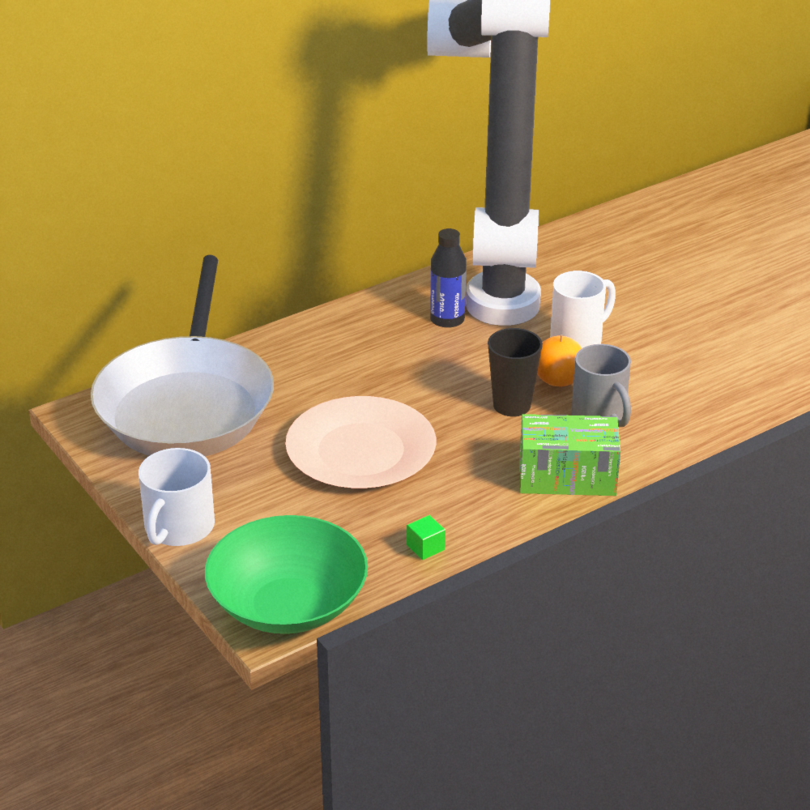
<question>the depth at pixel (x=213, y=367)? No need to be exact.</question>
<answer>around 2.4 m</answer>
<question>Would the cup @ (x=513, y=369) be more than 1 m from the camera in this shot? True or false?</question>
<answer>true</answer>
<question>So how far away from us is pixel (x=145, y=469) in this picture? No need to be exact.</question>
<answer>around 2.1 m</answer>
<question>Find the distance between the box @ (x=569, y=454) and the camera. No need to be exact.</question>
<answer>around 2.1 m</answer>
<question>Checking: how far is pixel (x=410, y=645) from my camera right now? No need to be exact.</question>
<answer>around 1.8 m</answer>
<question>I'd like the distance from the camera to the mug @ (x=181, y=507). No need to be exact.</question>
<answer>around 2.1 m</answer>
